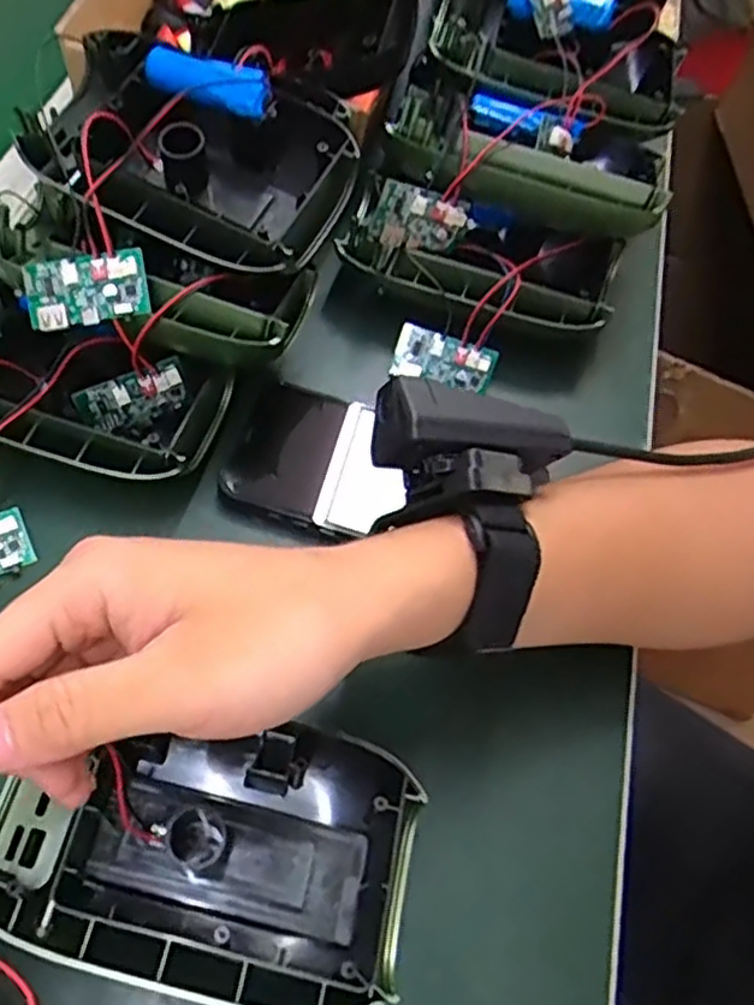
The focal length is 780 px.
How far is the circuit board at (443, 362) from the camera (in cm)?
43.9
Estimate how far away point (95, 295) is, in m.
0.35
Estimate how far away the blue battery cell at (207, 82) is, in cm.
38.7
